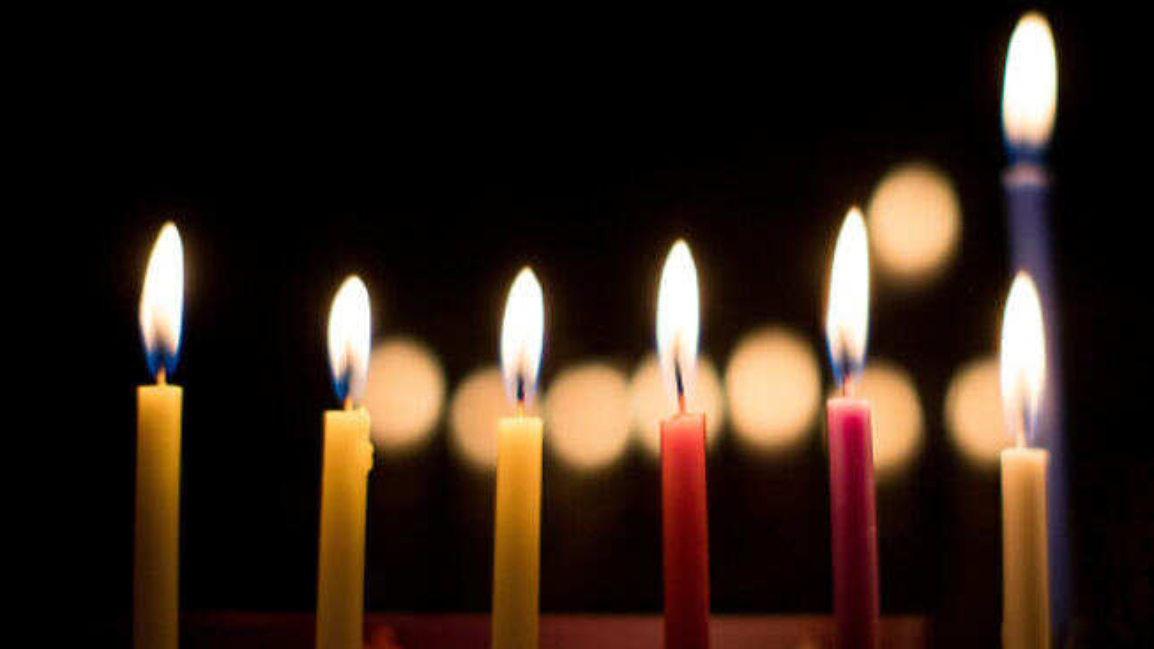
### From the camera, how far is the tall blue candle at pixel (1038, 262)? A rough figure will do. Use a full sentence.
From where the picture was taken, the tall blue candle at pixel (1038, 262) is about 30 centimetres away.

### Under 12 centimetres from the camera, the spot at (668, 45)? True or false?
false

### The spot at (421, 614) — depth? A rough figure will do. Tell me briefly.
The scene depth at the spot at (421, 614) is 29 centimetres.

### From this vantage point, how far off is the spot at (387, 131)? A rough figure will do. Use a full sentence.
Measured from the camera, the spot at (387, 131) is 30 centimetres away.

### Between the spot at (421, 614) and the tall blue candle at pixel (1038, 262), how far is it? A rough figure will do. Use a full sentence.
The real-world distance between the tall blue candle at pixel (1038, 262) and the spot at (421, 614) is approximately 13 centimetres.

